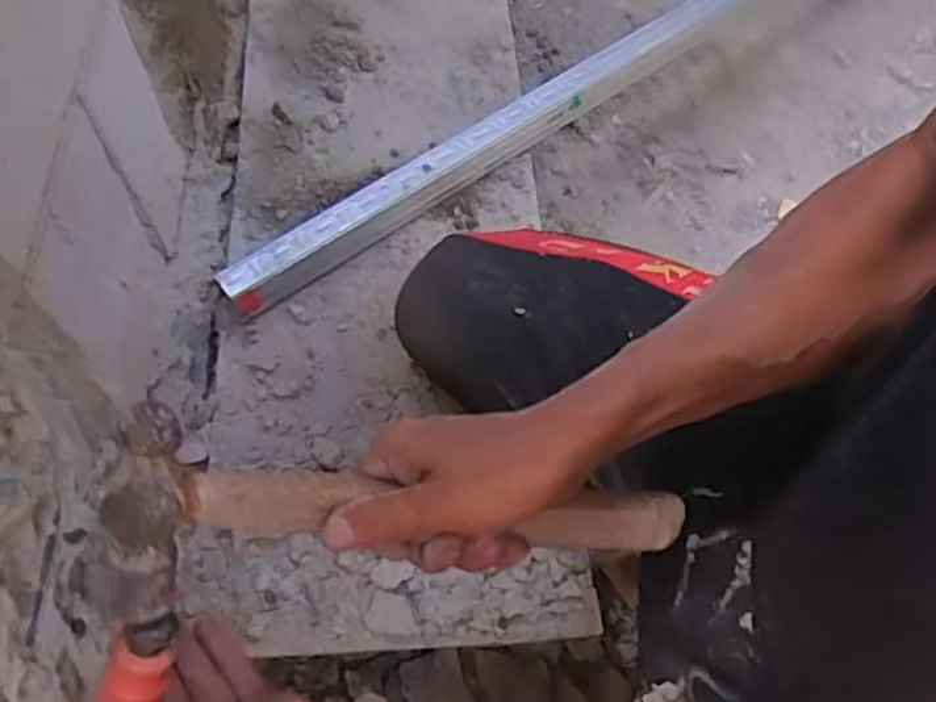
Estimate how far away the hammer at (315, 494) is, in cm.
41.8
